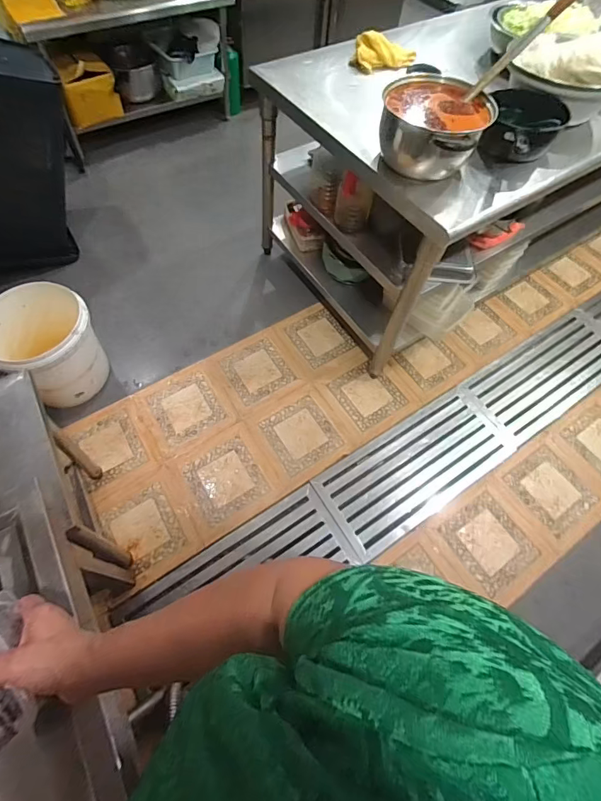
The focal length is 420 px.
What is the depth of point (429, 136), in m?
0.938
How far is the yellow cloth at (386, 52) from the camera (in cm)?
131.0
